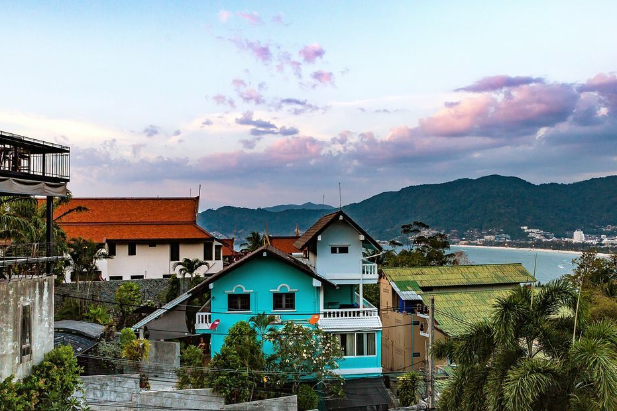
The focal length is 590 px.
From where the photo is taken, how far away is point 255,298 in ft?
95.2

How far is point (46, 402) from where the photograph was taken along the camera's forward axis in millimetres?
18312

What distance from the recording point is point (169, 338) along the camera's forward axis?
31484 mm

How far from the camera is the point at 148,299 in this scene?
134ft

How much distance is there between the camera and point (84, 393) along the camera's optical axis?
21.0 meters

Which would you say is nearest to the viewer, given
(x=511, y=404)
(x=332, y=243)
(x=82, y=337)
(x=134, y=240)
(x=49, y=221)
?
(x=511, y=404)

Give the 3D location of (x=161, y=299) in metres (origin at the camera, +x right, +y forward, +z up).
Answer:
(-9.72, 39.55, -6.21)

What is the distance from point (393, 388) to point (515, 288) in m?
13.3

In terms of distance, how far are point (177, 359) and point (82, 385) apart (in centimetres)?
462

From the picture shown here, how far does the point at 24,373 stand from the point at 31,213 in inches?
695

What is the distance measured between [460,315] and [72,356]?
62.9 ft

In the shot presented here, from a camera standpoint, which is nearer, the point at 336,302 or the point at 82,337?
the point at 82,337

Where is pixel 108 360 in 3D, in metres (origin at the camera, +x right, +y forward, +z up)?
(-7.89, 23.72, -6.12)

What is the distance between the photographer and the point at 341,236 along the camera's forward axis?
31605 mm

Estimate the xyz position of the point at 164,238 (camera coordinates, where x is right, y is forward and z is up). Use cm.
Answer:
(-1071, 4432, -244)

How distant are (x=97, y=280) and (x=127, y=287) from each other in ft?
23.3

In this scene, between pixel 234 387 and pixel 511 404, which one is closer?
pixel 511 404

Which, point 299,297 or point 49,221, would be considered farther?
point 299,297

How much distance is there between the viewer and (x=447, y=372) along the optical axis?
87.6 ft

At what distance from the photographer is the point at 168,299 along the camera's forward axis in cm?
3842

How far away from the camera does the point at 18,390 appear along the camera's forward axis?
59.1 ft

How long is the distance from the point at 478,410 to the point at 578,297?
3.93 metres

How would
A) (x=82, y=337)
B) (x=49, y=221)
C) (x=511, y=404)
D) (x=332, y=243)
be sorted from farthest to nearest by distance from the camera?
(x=332, y=243) > (x=82, y=337) > (x=49, y=221) > (x=511, y=404)
